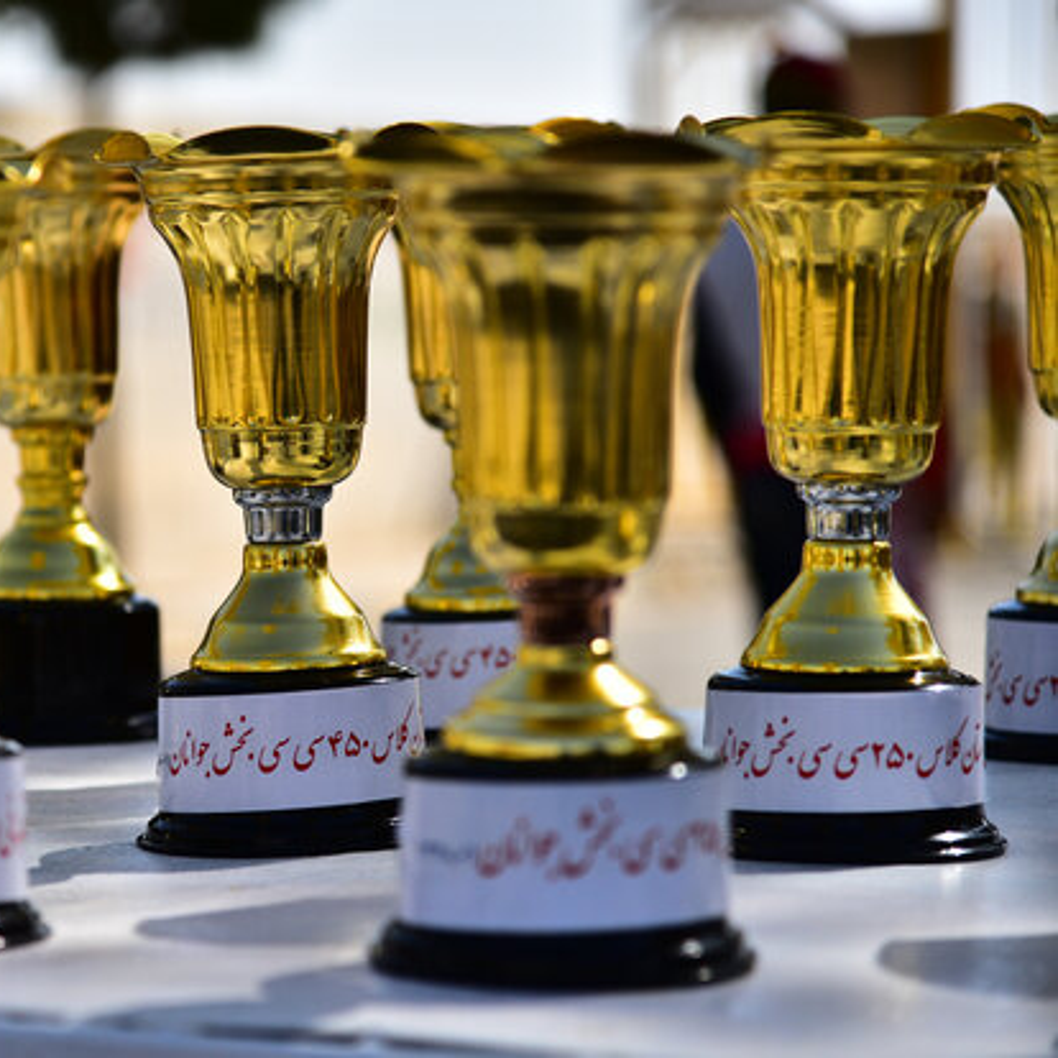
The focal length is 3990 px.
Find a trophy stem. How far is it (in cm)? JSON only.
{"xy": [847, 594], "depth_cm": 158.6}
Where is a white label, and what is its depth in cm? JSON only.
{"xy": [563, 854], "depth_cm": 129.5}
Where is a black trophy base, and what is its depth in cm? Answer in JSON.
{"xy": [566, 954], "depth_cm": 129.5}
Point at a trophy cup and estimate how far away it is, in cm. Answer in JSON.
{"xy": [566, 520], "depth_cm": 130.5}
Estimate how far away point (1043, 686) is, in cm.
185.6
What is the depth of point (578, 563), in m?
1.313
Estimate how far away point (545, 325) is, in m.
1.286
